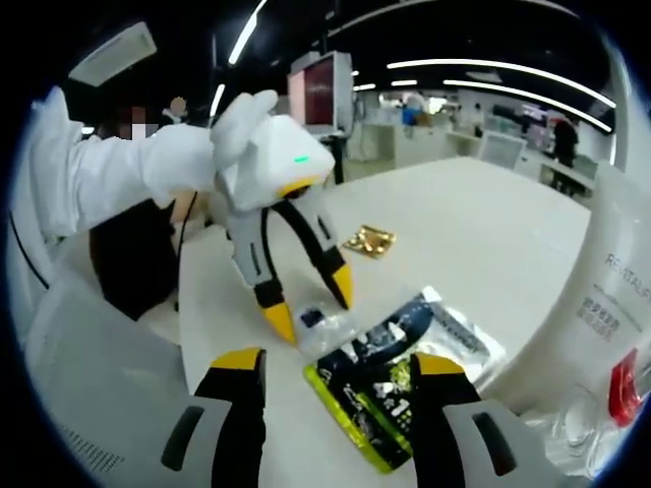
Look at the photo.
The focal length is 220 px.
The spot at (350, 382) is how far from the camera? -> 0.158 m
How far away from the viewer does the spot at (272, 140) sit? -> 0.113 m
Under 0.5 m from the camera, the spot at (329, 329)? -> yes
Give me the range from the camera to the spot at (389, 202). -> 0.437 m
